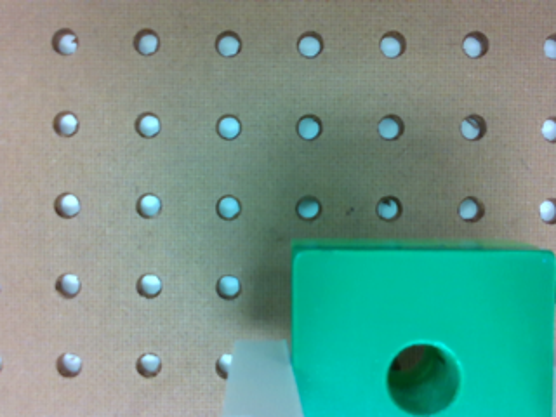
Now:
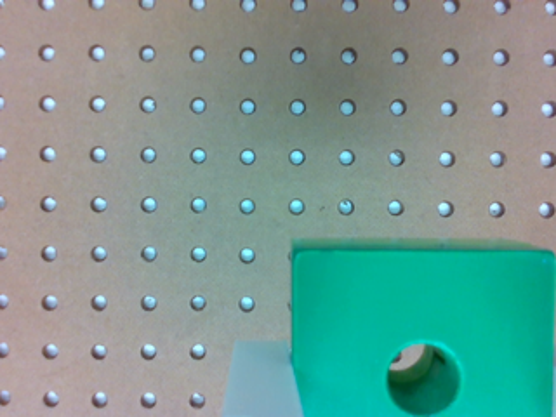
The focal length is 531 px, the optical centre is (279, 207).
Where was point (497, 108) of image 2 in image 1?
out of view
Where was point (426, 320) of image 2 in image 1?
moved
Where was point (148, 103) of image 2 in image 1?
[67, 40]
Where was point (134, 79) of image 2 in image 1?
out of view
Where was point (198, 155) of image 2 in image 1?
[149, 125]
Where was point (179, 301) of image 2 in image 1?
[120, 361]
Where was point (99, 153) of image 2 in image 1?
out of view
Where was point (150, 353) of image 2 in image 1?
out of view
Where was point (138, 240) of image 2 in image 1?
[51, 263]
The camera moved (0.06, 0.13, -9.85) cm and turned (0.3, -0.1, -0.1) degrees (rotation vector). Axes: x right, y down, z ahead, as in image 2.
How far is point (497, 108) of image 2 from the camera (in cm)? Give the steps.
Match in image 1: out of view, so can't triangulate
Depth by eye ~ 25.6 cm
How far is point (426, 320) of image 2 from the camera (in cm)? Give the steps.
Match in image 1: it moved, so can't triangulate
Depth by eye ~ 11.8 cm
